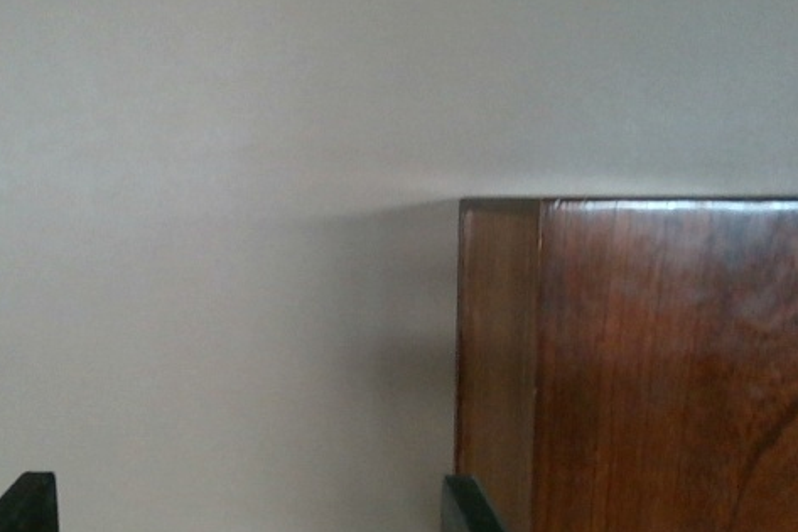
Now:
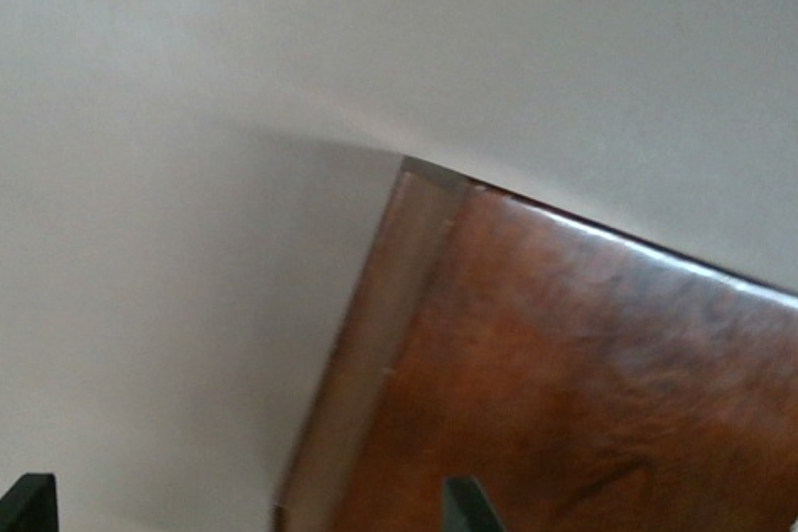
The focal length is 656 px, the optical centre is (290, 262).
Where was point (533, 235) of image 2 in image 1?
[619, 227]
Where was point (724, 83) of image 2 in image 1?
[723, 34]
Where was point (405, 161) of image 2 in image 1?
[462, 203]
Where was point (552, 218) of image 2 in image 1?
[629, 207]
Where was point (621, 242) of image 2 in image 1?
[700, 206]
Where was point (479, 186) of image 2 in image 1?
[554, 202]
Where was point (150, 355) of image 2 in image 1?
[290, 456]
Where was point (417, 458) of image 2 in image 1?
[590, 464]
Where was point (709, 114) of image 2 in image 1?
[721, 65]
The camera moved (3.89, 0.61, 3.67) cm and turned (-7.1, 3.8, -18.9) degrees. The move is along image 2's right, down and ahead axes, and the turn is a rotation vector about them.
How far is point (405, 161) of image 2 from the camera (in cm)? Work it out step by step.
Match in image 1: (462, 203)
Lens distortion: small
Without the rotation = (462, 203) rotated by (7.1, -3.8, 18.9) degrees = (442, 175)
Disparity in x = 442 - 405 = 37 px
Pixels from centre = 442 - 290 = 152 px
Depth = (focal length · move right - pixels from centre · move ahead) / disparity = (656 · 3.89 - 152 · 3.67) / 37 = (2551.84 - 557.84) / 37 = 1994 / 37 = 53.9 cm
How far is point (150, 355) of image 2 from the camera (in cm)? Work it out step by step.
Match in image 1: (290, 456)
Lens distortion: small
Without the rotation = (290, 456) rotated by (7.1, -3.8, 18.9) degrees = (199, 355)
Disparity in x = 199 - 150 = 49 px
Pixels from centre = 199 - 290 = -91 px
Depth = (focal length · move right - pixels from centre · move ahead) / disparity = (656 · 3.89 - (-91) · 3.67) / 49 = (2551.84 - (-333.97)) / 49 = 2885.81 / 49 = 58.9 cm
